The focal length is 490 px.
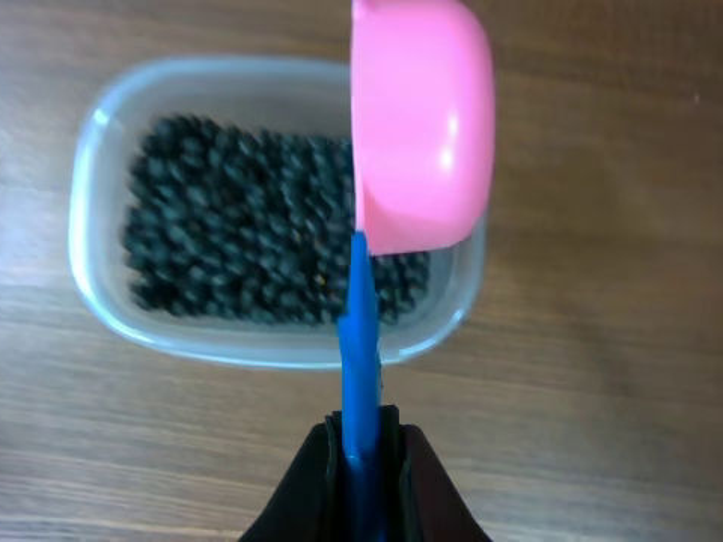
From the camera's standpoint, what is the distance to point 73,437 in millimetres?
254

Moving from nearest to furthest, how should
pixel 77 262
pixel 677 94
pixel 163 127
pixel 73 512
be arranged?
pixel 77 262 → pixel 163 127 → pixel 73 512 → pixel 677 94

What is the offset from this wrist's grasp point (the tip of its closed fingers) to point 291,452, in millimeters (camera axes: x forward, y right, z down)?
(163, -38, 61)

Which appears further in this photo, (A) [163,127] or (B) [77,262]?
(A) [163,127]

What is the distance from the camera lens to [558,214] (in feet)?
0.887

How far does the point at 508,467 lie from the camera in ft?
0.859

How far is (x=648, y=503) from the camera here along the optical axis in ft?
0.865

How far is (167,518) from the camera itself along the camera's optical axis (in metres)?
0.254

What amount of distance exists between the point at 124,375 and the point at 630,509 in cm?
28.2

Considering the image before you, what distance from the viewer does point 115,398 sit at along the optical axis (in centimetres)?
25.6

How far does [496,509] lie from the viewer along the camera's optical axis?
0.260m

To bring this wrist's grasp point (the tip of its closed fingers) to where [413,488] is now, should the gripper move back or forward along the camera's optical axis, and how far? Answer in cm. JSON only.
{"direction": "back", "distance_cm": 2.7}

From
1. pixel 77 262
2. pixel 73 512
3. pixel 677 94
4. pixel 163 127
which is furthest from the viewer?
pixel 677 94

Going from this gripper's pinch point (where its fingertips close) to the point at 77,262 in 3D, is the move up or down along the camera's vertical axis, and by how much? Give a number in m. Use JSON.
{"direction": "up", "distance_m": 0.038}

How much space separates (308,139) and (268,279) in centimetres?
7.0

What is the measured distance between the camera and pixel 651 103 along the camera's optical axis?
0.277 metres

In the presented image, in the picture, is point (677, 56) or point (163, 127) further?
point (677, 56)

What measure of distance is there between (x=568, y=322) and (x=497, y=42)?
16.3 cm

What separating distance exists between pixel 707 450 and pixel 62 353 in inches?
13.94

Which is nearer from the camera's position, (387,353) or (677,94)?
(387,353)

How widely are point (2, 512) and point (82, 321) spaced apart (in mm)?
104

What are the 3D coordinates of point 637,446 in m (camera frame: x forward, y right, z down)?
(0.265, 0.153, 0.097)

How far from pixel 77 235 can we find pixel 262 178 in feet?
0.267

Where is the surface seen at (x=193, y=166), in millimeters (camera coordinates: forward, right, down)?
(219, -75, -47)

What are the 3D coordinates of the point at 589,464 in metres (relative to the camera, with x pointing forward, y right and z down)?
(0.264, 0.125, 0.106)

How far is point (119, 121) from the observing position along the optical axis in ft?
0.637

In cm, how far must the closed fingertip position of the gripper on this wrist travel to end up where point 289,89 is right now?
15.7
